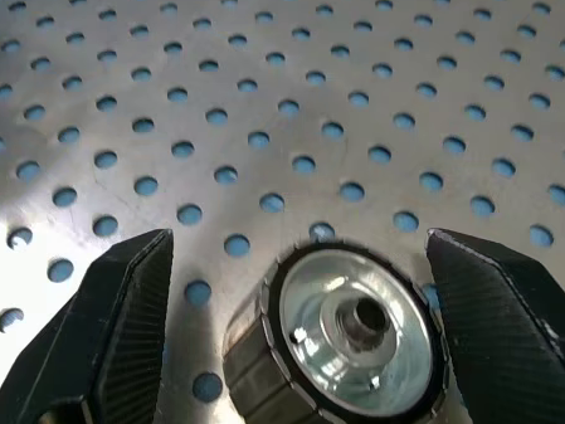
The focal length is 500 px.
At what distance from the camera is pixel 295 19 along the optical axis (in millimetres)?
173

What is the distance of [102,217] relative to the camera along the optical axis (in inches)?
4.99

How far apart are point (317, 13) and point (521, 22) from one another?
0.07 meters

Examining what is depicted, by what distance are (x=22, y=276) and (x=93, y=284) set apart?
52mm

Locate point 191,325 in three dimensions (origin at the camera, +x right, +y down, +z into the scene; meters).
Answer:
(-0.021, 0.026, 0.113)

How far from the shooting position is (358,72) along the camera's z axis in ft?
0.53

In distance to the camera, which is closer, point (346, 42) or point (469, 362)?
point (469, 362)

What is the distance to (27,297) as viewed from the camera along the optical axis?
113 millimetres

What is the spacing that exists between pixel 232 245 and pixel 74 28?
9.9cm

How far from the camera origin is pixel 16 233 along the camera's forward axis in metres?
0.12

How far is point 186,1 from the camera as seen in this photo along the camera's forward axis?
174mm

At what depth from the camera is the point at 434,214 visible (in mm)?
136

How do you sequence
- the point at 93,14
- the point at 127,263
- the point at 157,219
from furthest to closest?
the point at 93,14 > the point at 157,219 > the point at 127,263

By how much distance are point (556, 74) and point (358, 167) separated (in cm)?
8.4

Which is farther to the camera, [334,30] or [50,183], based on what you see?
[334,30]

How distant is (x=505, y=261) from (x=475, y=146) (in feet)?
0.24

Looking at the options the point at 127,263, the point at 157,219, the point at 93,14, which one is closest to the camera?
the point at 127,263

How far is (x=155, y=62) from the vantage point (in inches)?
6.17

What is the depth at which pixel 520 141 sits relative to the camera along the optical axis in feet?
0.50

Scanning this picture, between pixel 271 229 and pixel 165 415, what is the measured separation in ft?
0.17

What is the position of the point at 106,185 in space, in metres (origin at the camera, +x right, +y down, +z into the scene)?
(-0.048, -0.007, 0.132)

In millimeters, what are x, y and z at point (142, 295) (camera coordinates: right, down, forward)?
(-23, 14, 80)

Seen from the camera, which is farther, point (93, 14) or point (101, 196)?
point (93, 14)
